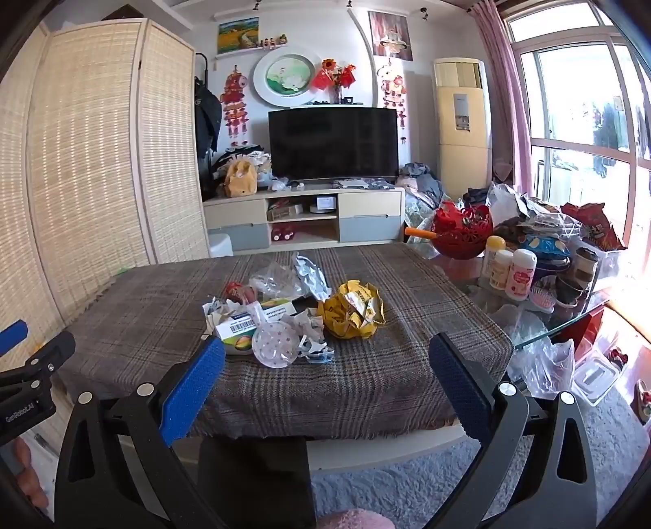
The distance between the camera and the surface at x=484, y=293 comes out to 53 centimeters.
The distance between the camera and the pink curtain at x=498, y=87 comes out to 131 centimeters.
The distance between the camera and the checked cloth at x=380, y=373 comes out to 31 centimeters.
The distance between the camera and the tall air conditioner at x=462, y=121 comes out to 153 centimeters.
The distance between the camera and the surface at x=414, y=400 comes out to 32 centimeters.
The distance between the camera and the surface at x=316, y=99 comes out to 182 centimeters.
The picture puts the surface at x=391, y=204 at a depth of 171 centimeters.
